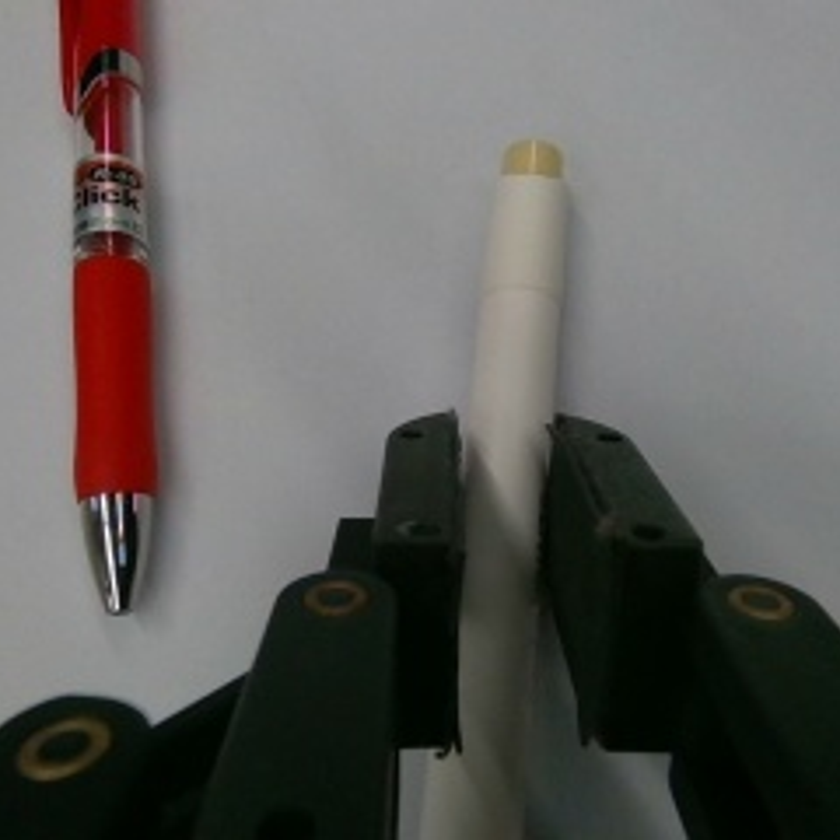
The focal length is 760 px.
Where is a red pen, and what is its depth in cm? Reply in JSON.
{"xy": [96, 295], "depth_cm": 11.7}
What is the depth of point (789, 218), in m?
0.128
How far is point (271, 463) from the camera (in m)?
0.117
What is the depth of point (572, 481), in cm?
8.1
